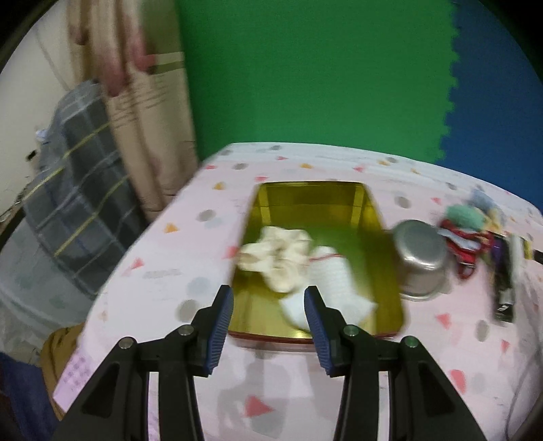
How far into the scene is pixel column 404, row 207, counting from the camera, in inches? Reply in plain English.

The distance between the lens and pixel column 404, row 207 is 12.5 inches.

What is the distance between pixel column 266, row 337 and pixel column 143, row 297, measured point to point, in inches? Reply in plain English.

The estimated distance from pixel column 143, row 297 to pixel column 266, row 337 is 7.9 inches.

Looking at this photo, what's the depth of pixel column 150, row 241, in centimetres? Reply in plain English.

Pixel column 150, row 241 appears at a camera distance of 33.4 centimetres.

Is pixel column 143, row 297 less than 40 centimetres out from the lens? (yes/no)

yes

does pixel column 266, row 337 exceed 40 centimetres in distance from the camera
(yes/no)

no

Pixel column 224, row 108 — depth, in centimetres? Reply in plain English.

In this image, the depth of pixel column 224, row 108 is roughly 54.7 centimetres.

